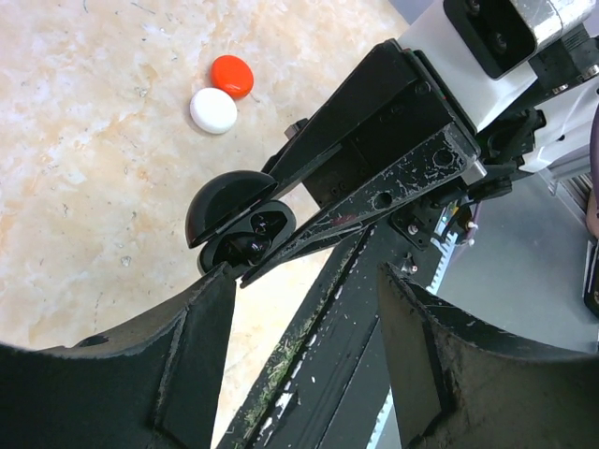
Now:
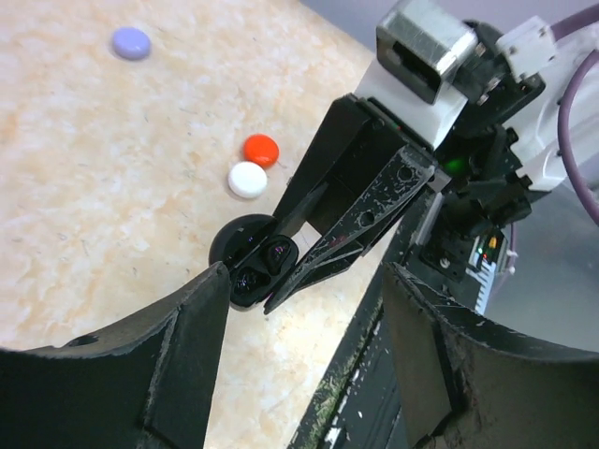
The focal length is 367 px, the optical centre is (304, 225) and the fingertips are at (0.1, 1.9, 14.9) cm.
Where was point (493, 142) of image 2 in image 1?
[521, 126]
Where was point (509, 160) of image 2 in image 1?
[526, 144]
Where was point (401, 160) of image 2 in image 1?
[443, 141]
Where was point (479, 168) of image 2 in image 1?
[496, 151]
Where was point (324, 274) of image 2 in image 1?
[312, 248]
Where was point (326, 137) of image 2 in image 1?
[354, 90]
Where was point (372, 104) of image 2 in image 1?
[420, 60]
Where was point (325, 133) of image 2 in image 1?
[354, 85]
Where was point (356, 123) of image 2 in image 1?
[398, 81]
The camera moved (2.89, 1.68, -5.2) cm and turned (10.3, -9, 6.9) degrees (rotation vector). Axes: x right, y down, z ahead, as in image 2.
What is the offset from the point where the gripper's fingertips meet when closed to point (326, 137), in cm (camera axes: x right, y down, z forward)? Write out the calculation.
In image 1: (354, 90)
Lens distortion: small
With the camera's turn undone = (354, 90) rotated by (-10.3, 9, -6.9) degrees = (398, 150)
Shift in x = 398 − 326 = 72 px
Pixels from centre = 398 − 304 = 94 px
Depth = (focal length × move right − pixels from centre × move ahead) ÷ shift = (367 × 2.89 − 94 × (-5.2)) ÷ 72 = (1060.63 − (-488.8)) ÷ 72 = 1549.43 ÷ 72 = 21.5 cm
Right of the camera = (x − centre x) × depth ÷ focal length = (326 − 304) × 21.5 ÷ 367 = 1.3 cm
Down from the camera = (y − centre y) × depth ÷ focal length = (137 − 225) × 21.5 ÷ 367 = -5.2 cm
Offset = (right, down, depth) − fingertips = (1.3, -5.2, 21.5) − (0.1, 1.9, 14.9) = (1.2, -7.1, 6.6) cm
Between the fingers? no
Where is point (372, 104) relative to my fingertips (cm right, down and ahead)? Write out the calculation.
In image 1: (420, 60)
Lens distortion: small
With the camera's turn undone = (420, 60) rotated by (-10.3, 9, -6.9) degrees = (460, 111)
Shift in x = 460 − 372 = 88 px
Pixels from centre = 460 − 304 = 156 px
Depth = (focal length × move right − pixels from centre × move ahead) ÷ shift = (367 × 2.89 − 156 × (-5.2)) ÷ 88 = (1060.63 − (-811.2)) ÷ 88 = 1871.83 ÷ 88 = 21.3 cm
Right of the camera = (x − centre x) × depth ÷ focal length = (372 − 304) × 21.3 ÷ 367 = 3.9 cm
Down from the camera = (y − centre y) × depth ÷ focal length = (104 − 225) × 21.3 ÷ 367 = -7.0 cm
Offset = (right, down, depth) − fingertips = (3.9, -7.0, 21.3) − (0.1, 1.9, 14.9) = (3.8, -8.9, 6.4) cm
Between the fingers? no
